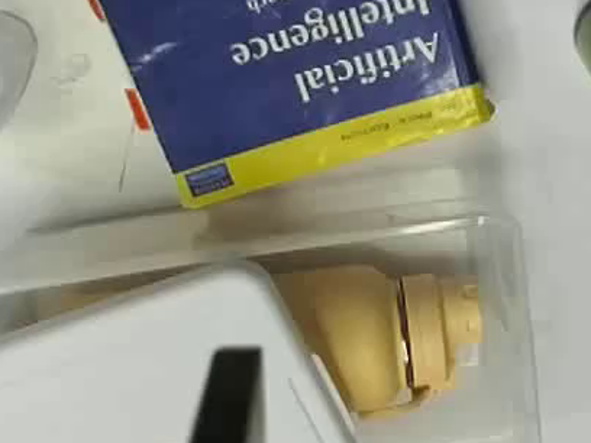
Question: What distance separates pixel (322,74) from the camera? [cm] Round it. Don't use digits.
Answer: fifty-nine centimetres

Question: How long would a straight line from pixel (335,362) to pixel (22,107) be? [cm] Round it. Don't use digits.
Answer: twenty-four centimetres

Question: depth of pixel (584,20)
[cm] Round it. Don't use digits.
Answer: sixty centimetres

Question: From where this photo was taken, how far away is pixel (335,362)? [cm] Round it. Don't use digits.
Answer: sixty-three centimetres

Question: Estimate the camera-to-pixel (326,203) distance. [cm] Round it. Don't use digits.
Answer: sixty-six centimetres

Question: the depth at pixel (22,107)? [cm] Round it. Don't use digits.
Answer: sixty-five centimetres

